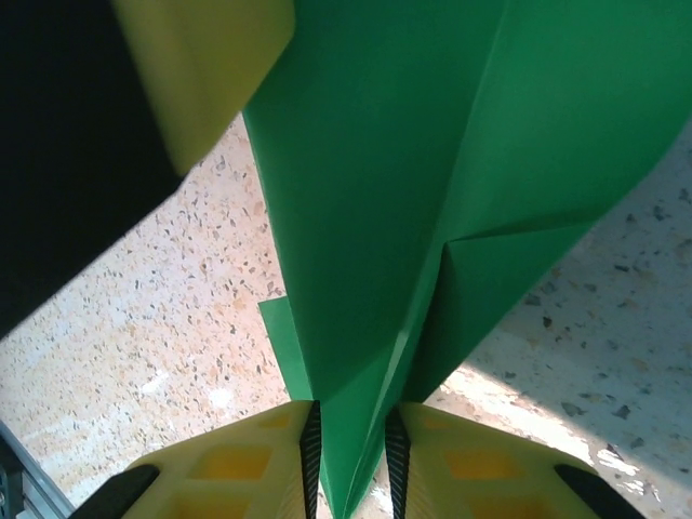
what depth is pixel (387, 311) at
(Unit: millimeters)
101 millimeters
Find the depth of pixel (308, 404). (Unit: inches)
3.3 inches
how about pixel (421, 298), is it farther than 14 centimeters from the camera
No
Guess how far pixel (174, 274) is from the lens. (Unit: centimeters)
16.7 centimeters
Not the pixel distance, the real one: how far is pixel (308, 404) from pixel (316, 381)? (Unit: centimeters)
1.7 centimeters
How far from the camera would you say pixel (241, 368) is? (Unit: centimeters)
15.6 centimeters
